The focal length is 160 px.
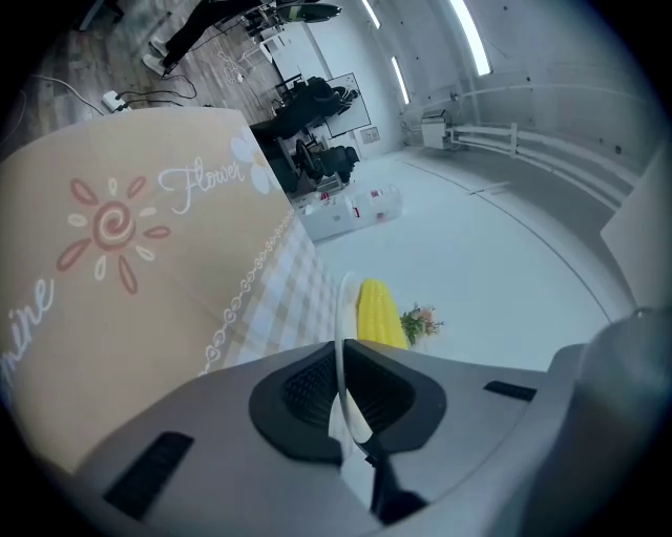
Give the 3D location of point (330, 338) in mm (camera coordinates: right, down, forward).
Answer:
(-25, 214, 432)

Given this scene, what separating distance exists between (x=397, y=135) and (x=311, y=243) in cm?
461.2

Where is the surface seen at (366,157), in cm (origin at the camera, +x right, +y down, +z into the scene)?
(74.5, -284.6, 372.5)

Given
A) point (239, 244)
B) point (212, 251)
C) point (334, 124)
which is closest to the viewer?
point (212, 251)

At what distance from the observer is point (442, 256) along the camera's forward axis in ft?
2.850

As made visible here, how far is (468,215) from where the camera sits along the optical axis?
102.4 centimetres

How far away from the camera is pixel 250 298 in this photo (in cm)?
20.7

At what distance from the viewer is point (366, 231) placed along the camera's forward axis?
52.79 inches

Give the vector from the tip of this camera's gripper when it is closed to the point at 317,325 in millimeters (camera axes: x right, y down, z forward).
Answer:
(-62, 101, 271)

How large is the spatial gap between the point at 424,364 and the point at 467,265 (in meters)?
0.971

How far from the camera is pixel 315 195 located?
72.11 inches

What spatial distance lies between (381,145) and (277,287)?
4679mm

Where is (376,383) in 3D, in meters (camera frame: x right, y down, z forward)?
(0.020, 0.065, 0.073)

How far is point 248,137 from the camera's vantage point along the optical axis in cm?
26.3

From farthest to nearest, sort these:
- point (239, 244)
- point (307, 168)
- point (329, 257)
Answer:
point (307, 168), point (329, 257), point (239, 244)

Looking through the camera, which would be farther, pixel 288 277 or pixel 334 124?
pixel 334 124

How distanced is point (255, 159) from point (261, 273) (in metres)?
0.250

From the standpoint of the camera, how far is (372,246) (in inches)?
45.89

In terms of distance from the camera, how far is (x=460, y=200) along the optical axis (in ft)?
3.901

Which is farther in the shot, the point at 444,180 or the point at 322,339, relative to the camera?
the point at 444,180

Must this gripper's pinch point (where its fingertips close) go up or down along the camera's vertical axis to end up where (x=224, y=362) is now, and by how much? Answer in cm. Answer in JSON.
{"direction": "down", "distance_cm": 5.6}

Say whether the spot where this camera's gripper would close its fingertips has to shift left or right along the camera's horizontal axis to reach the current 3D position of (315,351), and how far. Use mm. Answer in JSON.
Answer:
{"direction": "left", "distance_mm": 22}

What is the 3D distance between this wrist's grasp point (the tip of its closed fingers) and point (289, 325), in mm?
202

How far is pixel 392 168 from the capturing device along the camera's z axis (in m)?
2.472

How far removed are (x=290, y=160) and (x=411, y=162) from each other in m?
2.613

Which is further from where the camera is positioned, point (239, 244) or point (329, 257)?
point (329, 257)

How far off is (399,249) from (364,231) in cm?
40.4
